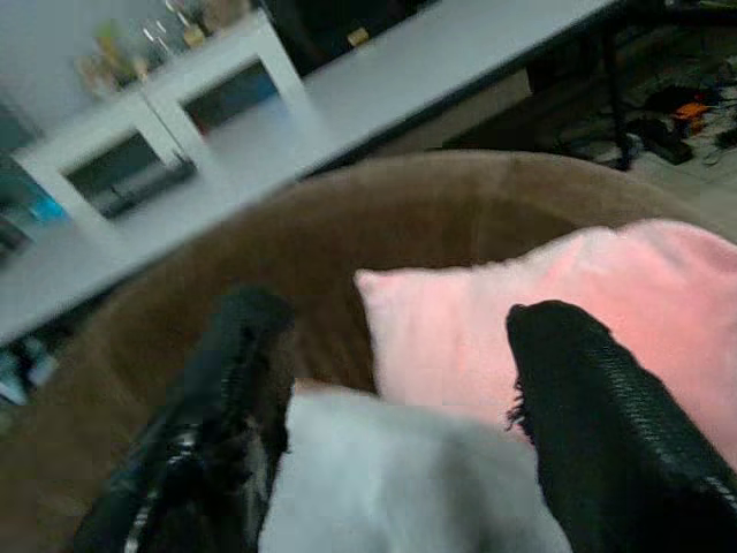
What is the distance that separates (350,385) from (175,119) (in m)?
0.95

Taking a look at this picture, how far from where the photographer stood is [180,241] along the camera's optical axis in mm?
621

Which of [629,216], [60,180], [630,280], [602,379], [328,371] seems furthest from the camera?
[60,180]

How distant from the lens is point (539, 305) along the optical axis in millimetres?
97

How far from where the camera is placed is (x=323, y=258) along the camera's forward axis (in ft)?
1.59

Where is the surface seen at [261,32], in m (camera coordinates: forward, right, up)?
(1.110, -0.262, 0.578)

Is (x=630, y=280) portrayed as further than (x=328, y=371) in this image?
No

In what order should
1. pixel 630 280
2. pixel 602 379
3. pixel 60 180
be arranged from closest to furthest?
pixel 602 379
pixel 630 280
pixel 60 180

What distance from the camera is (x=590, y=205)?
385mm

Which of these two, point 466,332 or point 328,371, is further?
point 328,371

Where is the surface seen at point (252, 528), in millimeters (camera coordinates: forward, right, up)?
(68, -17, -37)

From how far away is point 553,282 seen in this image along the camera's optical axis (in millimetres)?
289

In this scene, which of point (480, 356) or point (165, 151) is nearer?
point (480, 356)

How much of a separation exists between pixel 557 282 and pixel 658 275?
0.05 metres

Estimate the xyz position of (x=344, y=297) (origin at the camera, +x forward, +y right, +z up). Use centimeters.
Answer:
(47.6, -2.7, -2.4)

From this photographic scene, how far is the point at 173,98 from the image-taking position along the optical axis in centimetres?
112.2

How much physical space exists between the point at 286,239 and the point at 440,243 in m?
0.17

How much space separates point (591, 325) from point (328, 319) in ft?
1.34

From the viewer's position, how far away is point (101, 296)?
0.62 meters

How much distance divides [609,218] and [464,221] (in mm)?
121

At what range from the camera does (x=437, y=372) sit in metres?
0.31

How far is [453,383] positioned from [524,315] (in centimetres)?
20.6

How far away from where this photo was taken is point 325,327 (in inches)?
18.98
